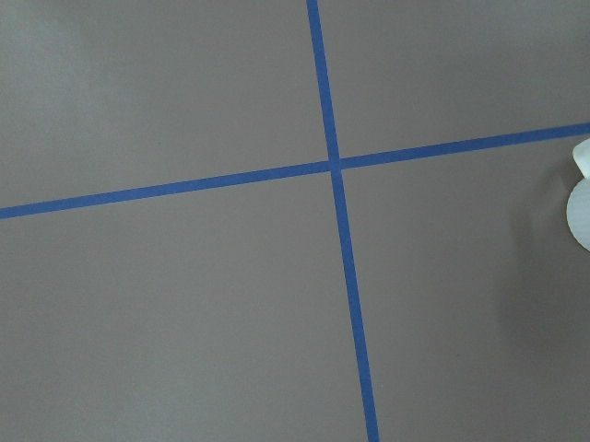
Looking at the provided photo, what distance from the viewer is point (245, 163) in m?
0.396

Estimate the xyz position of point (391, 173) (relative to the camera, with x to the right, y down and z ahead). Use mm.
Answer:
(87, -45, 388)

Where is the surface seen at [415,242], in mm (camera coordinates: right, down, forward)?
(107, 17, 384)

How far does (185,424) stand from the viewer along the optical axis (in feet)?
1.277

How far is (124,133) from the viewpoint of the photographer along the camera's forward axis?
403 millimetres

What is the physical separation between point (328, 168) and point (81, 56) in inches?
10.23

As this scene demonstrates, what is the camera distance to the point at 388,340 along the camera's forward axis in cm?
38.2

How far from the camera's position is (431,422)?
377mm

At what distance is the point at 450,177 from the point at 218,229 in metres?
0.215

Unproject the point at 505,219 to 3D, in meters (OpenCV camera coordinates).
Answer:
(0.186, -0.004, 0.380)

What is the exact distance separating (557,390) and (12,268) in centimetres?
50.8

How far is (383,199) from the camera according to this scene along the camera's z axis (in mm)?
387

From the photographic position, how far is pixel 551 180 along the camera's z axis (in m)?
0.379

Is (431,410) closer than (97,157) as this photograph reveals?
Yes

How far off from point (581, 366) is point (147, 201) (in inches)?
16.29

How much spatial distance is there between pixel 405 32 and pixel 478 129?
0.364 feet

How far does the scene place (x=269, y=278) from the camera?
390 millimetres

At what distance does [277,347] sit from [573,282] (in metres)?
0.268

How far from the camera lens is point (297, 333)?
1.269 ft
